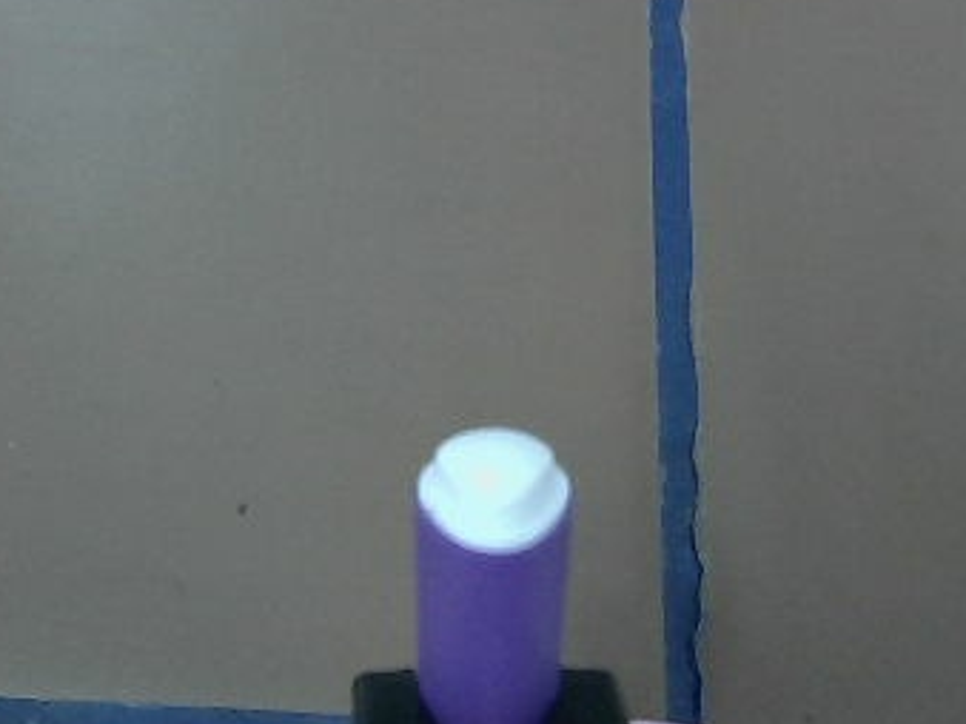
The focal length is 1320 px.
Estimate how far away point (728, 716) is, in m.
0.285
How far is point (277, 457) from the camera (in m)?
0.304
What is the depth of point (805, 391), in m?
0.318
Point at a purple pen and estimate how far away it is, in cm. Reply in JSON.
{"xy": [491, 488], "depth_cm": 12.7}
